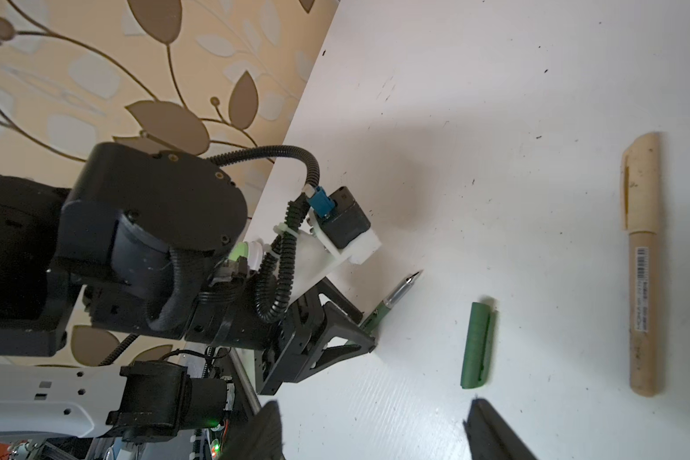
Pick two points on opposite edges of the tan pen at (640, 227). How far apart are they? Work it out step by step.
Actual size ≈ 13.9 cm
Edge pixels: (640, 136), (640, 395)
Size in pixels = 395 − 136 = 259 px
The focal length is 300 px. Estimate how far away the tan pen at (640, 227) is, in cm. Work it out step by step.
Distance = focal length × actual size ÷ size in pixels = 300 × 13.9 ÷ 259 = 16.1 cm
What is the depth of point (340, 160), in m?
0.443
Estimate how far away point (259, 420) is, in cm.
8.4
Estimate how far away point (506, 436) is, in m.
0.072
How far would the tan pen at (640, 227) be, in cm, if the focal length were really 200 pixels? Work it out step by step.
Distance = focal length × actual size ÷ size in pixels = 200 × 13.9 ÷ 259 = 10.7 cm
